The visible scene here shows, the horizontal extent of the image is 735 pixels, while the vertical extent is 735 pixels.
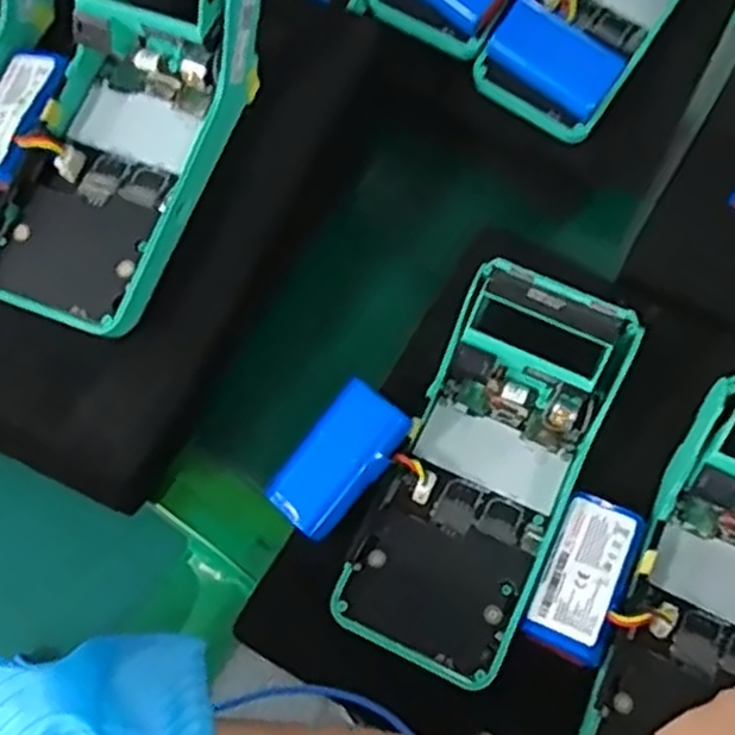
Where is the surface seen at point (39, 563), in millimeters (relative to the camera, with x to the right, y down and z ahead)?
(-190, 113, 485)

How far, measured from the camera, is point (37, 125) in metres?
0.367

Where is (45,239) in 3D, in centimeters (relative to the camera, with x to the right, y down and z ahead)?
(-14.2, -5.7, 36.5)

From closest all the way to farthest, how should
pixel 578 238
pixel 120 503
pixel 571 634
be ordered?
pixel 571 634 < pixel 120 503 < pixel 578 238

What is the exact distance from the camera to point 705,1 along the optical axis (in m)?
0.459

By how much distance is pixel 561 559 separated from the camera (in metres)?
0.347

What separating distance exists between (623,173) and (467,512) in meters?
0.225

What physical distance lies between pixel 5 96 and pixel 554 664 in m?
0.343

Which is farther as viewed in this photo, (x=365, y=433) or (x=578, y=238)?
(x=578, y=238)

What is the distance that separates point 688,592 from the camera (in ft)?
1.148

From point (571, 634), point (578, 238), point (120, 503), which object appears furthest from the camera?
point (578, 238)

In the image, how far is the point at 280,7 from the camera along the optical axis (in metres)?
0.374

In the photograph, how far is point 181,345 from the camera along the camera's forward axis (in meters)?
0.354

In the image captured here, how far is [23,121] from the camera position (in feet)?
1.212

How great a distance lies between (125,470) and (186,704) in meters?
0.137

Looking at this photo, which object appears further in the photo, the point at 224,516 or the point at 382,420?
the point at 224,516

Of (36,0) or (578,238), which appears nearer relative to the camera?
(36,0)

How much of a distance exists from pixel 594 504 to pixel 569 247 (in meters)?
0.153

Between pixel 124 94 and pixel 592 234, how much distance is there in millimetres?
256

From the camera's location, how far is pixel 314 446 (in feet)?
1.186

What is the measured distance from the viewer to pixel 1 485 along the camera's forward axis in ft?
1.485

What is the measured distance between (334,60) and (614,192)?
0.603 feet

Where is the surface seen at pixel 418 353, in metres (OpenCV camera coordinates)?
(0.026, -0.007, 0.416)
